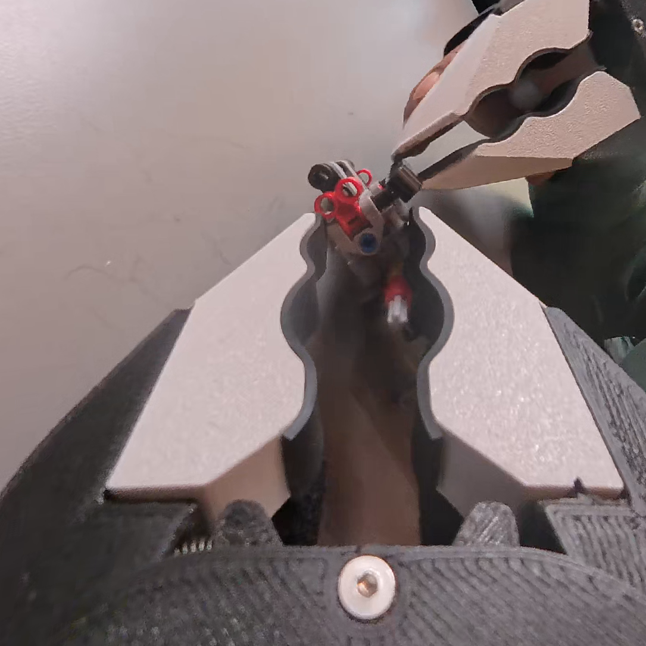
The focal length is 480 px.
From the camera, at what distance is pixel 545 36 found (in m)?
0.158

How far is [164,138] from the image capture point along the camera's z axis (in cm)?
14.6

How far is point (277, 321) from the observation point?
93 millimetres

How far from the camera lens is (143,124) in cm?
14.2

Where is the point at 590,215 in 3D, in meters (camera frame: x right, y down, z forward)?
(0.213, -0.088, 0.350)

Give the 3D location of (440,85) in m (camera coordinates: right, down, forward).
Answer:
(0.043, -0.088, 0.160)

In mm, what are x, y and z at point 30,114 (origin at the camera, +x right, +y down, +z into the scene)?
(-71, -53, 118)

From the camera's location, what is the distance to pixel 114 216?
5.08 inches

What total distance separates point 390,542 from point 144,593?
138 mm

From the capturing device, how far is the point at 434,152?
0.300m

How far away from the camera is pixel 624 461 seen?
0.066 meters

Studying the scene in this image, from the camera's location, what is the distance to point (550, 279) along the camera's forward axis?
37.0cm

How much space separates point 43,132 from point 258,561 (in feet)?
0.376

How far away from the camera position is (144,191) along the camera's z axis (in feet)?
0.449
